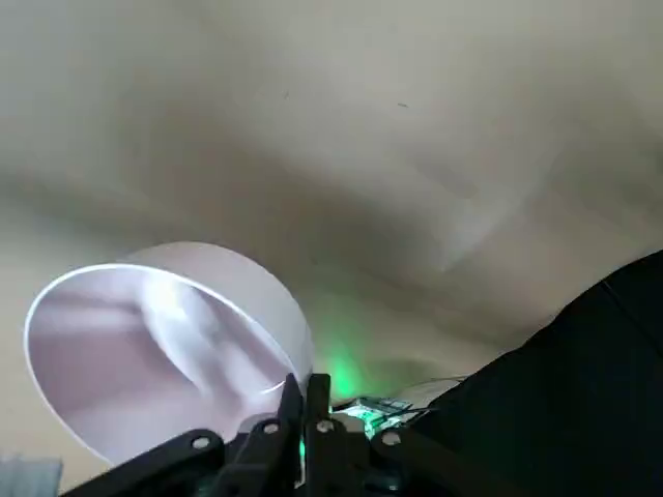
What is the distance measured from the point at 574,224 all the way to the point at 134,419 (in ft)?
1.816

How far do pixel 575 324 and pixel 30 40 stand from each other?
80.3cm

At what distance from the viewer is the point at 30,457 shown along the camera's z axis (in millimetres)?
687

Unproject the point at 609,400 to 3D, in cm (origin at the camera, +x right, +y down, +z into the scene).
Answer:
(43.3, 23.5, 62.3)

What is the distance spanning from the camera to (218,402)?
0.219 metres

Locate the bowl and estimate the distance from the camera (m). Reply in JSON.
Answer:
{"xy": [156, 342], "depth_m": 0.209}

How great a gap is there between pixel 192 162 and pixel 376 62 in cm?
18.1

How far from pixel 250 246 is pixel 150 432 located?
271 millimetres

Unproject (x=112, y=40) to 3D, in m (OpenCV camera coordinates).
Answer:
(-0.155, -0.148, 0.280)

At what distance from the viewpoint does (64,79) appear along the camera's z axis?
0.955ft

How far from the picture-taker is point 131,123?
1.063 feet

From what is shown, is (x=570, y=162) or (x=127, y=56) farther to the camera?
(x=570, y=162)

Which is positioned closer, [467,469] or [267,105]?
[467,469]

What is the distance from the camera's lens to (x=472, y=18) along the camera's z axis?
31.9cm

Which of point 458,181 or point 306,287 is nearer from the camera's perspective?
point 458,181

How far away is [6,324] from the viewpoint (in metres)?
0.454

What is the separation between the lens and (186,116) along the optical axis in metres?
0.329

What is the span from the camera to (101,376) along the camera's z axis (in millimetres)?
184
